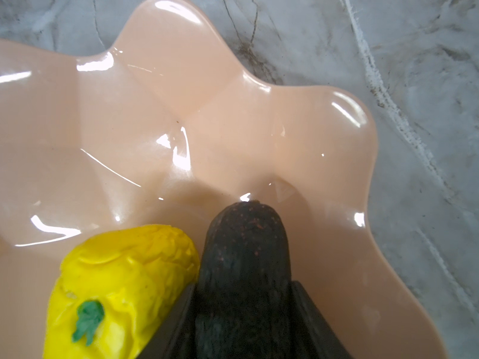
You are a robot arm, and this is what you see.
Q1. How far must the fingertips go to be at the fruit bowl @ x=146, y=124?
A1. 4.3 inches.

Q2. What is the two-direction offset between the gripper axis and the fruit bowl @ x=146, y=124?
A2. 2.5 inches left and 2.4 inches up.

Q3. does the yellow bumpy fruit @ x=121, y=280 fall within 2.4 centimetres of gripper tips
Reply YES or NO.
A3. NO

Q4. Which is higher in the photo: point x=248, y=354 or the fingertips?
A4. The fingertips.

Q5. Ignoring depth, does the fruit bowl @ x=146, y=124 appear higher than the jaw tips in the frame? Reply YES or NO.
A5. YES.

